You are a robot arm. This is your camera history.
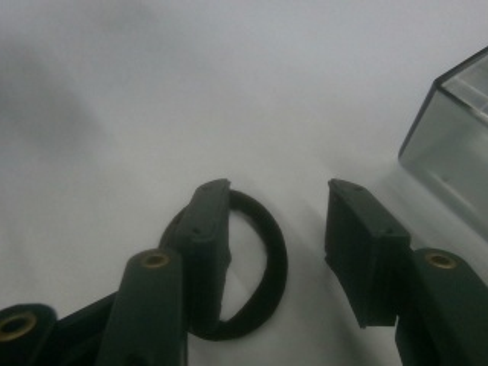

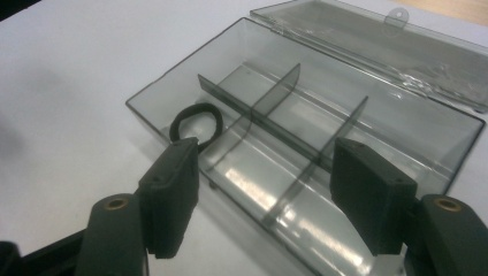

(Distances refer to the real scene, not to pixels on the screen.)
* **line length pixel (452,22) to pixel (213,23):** 24.7 centimetres
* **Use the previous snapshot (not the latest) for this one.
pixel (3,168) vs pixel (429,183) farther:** pixel (3,168)
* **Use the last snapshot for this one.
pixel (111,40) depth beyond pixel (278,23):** 10.1 centimetres
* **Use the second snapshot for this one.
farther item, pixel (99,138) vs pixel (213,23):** pixel (213,23)
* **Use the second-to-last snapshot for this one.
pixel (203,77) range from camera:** 16.0 centimetres
